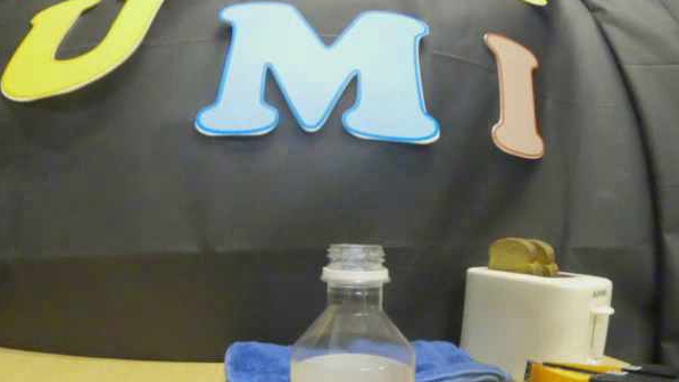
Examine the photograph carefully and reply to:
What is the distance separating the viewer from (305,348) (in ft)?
0.490

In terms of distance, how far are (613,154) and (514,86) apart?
24.7 cm

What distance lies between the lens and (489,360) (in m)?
0.431

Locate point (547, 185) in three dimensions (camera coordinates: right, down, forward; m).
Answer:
(0.368, -0.032, 0.579)

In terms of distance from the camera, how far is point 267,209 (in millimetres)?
489

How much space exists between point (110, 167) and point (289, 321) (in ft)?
1.208

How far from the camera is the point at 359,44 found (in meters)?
0.568

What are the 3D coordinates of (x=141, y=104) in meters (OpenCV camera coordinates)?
(-0.293, -0.170, 0.486)

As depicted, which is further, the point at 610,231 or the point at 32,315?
the point at 610,231

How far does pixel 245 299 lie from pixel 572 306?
1.414 ft

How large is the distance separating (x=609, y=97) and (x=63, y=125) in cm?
101.7

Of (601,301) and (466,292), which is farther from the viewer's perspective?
(466,292)

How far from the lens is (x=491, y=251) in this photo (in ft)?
1.661

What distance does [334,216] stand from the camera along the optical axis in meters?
0.504

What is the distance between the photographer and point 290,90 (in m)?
0.524

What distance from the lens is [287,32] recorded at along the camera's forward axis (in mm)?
549

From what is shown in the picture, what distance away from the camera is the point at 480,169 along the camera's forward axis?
56.4 cm

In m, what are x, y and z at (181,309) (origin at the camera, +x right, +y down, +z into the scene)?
(-0.223, 0.176, 0.446)

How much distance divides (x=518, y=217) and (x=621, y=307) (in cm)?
27.5

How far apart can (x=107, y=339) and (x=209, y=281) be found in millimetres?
201
